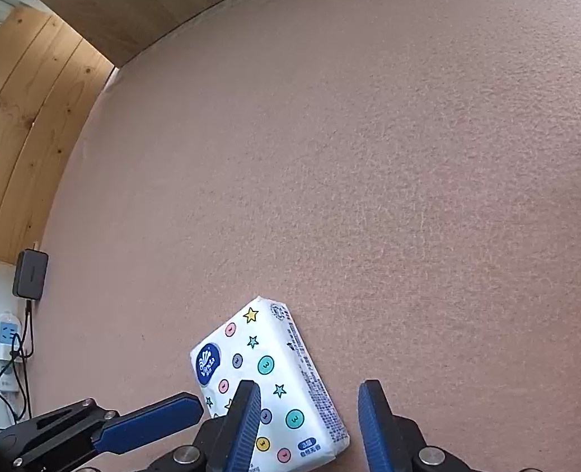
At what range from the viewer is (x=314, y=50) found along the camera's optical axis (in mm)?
228

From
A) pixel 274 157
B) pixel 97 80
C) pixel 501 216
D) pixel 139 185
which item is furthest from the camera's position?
pixel 97 80

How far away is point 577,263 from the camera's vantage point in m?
0.104

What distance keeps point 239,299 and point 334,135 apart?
4.17 inches

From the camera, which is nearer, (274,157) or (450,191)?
(450,191)

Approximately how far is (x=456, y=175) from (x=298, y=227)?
0.275 ft

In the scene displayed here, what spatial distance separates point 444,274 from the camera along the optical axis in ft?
0.437

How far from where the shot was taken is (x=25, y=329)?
37.4 cm

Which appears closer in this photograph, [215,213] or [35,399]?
[215,213]

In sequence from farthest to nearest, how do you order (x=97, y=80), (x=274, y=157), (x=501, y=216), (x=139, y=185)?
(x=97, y=80) > (x=139, y=185) > (x=274, y=157) > (x=501, y=216)

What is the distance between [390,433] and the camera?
3.02 inches

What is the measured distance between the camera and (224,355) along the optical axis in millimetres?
146

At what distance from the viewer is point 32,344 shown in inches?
14.56

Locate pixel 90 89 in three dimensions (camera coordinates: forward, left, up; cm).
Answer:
(50.3, 35.2, 27.9)

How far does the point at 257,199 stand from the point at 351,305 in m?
0.088

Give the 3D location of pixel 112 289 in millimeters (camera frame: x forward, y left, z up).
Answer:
(269, 155, -40)

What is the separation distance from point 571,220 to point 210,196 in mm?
208

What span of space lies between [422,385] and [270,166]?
0.148 meters

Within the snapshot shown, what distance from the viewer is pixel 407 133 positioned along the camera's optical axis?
165 mm

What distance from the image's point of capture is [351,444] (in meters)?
0.128

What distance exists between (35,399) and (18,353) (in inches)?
2.77

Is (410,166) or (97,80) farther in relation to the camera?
(97,80)

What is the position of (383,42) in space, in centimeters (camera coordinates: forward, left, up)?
(19.8, -5.8, 13.2)
